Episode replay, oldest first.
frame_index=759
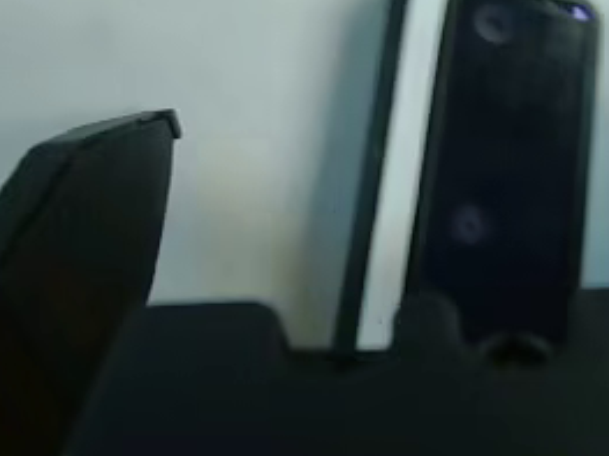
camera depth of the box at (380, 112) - 10.9 centimetres.
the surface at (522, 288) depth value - 10.4 centimetres.
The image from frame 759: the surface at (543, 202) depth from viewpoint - 10.5 centimetres.
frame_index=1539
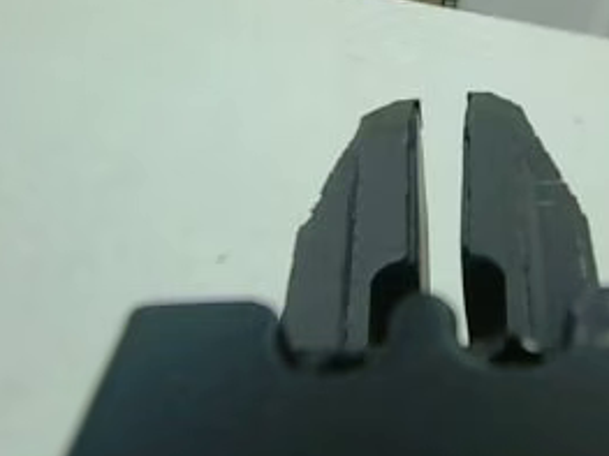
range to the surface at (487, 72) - 42.9 centimetres.
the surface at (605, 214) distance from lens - 28.7 centimetres.
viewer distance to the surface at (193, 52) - 38.2 centimetres.
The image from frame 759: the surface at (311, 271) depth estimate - 13.2 centimetres.
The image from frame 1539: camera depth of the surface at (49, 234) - 23.3 centimetres.
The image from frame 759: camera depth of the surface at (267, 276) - 13.2 centimetres.
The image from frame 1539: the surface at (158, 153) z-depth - 28.5 centimetres.
